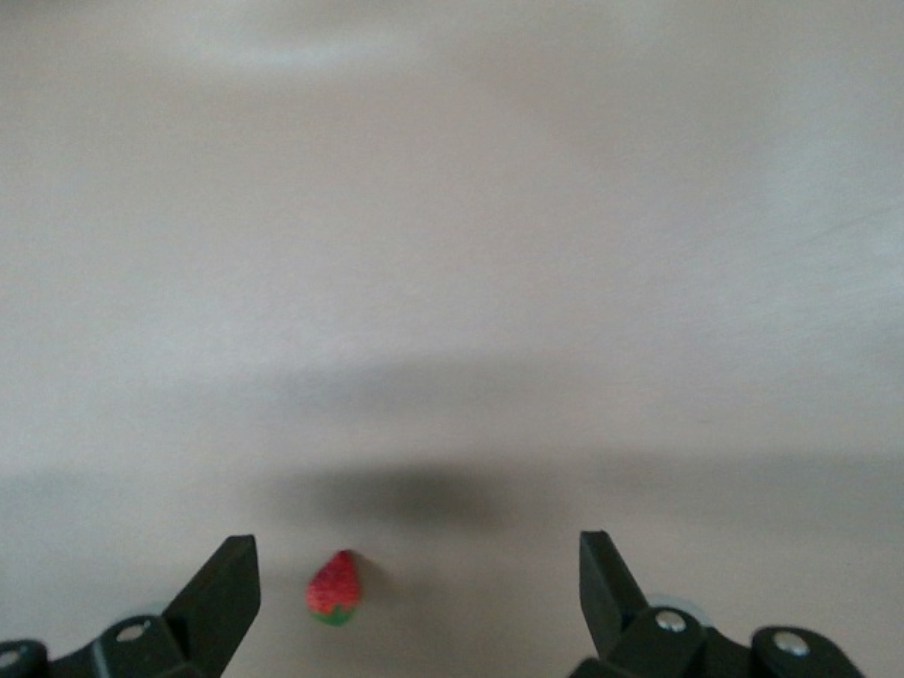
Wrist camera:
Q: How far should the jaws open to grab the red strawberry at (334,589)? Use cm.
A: Around 3.0 cm.
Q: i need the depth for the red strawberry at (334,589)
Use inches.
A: Around 12.6 in.
